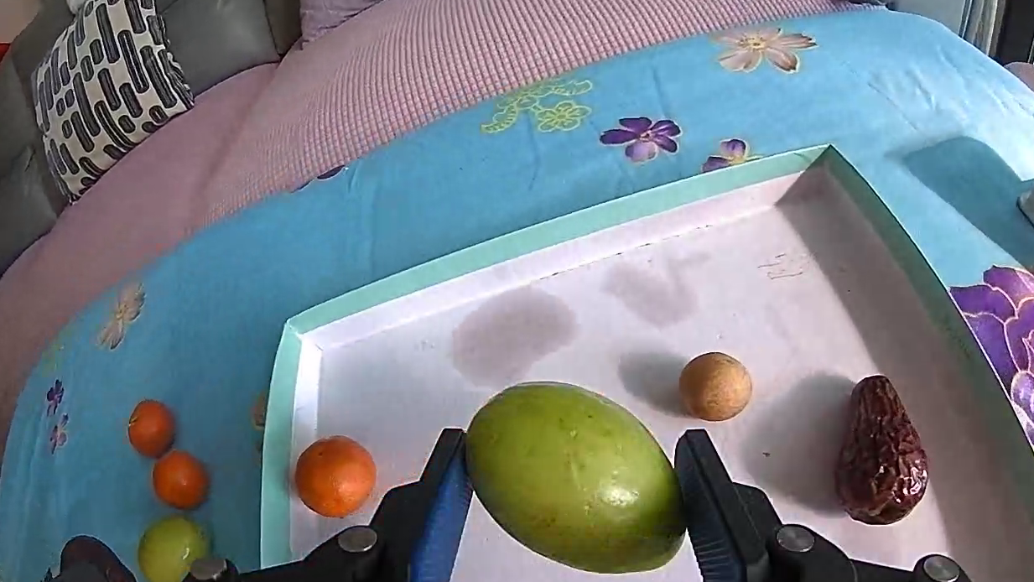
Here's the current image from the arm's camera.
| breadth of the small tan ball-shaped fruit located at (x=714, y=382) | 2.6 centimeters |
| camera-nearest of the small tan ball-shaped fruit located at (x=714, y=382) and the green fruit located at (x=569, y=473) | The green fruit |
| 3D dist the green fruit located at (x=569, y=473) to the small tan ball-shaped fruit located at (x=714, y=382) | 9.5 centimeters |
